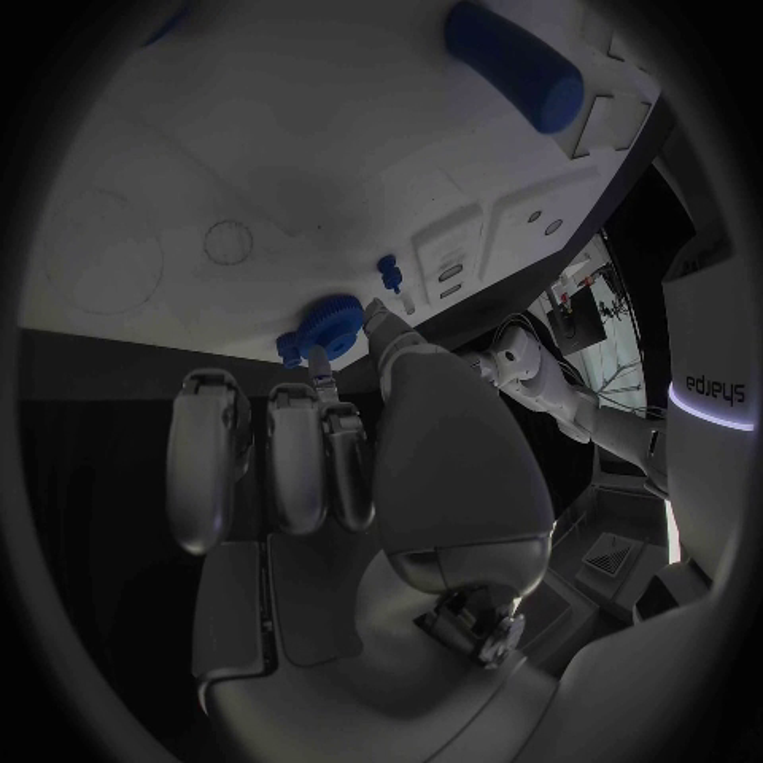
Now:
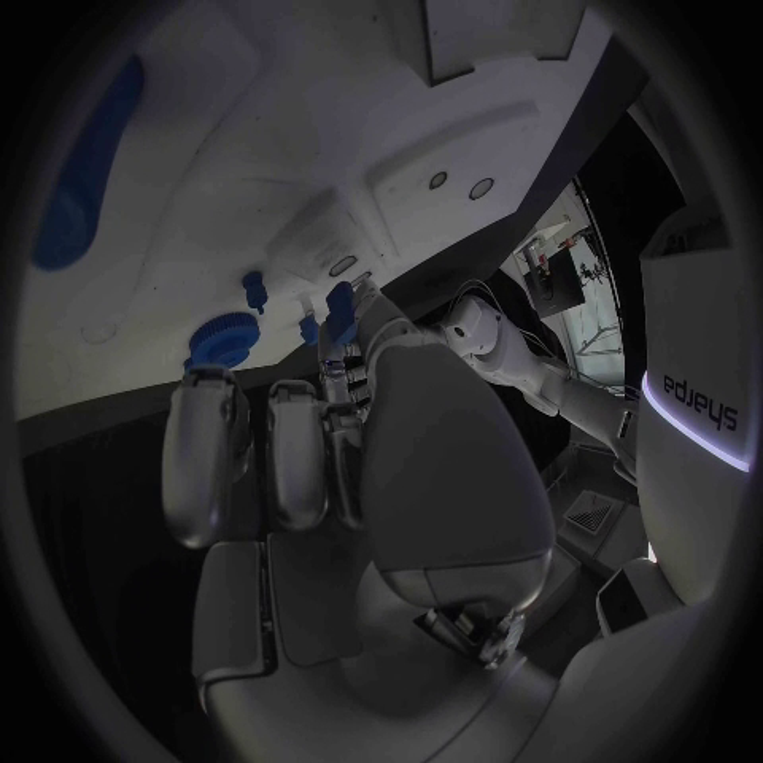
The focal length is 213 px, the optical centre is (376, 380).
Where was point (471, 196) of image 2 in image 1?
[546, 232]
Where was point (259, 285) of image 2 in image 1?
[395, 268]
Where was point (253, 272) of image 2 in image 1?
[390, 255]
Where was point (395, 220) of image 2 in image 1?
[499, 242]
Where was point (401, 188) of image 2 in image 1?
[514, 217]
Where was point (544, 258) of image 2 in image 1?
[566, 296]
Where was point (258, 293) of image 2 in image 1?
[394, 274]
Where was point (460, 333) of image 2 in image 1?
[510, 357]
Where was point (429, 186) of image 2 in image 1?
[528, 220]
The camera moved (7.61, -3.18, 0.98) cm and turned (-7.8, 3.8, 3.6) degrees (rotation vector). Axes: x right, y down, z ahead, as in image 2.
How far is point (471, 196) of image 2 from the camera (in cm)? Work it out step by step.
Same point in image 1: (546, 232)
Lens distortion: too large to triangulate
Depth by eye ≈ 13.6 cm
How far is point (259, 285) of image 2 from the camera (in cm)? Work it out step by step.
Same point in image 1: (395, 268)
Lens distortion: too large to triangulate
Depth by eye ≈ 12.0 cm
